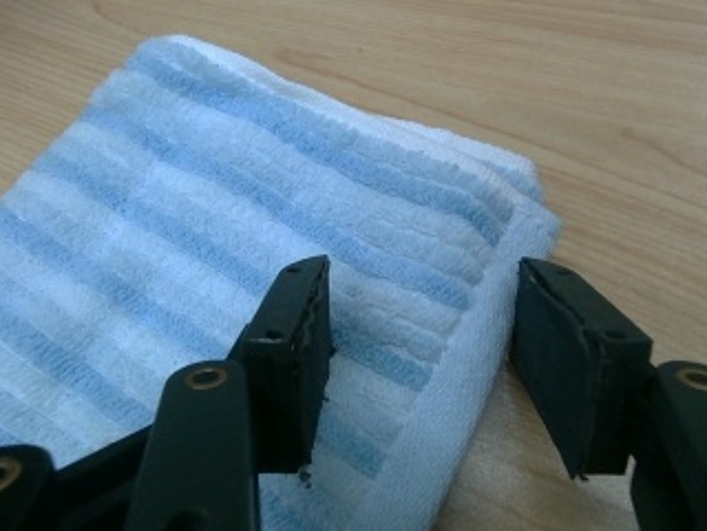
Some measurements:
What is the distance between the camera and the point at 549,328?
(A) 272 mm (B) 515 mm (C) 76 mm (D) 144 mm
C
What is the distance between the camera and the point at 146,151?
(A) 69 mm (B) 129 mm
B
What is the distance between the camera and the point at 166,257?
(A) 297 mm (B) 184 mm (C) 479 mm (D) 114 mm
D
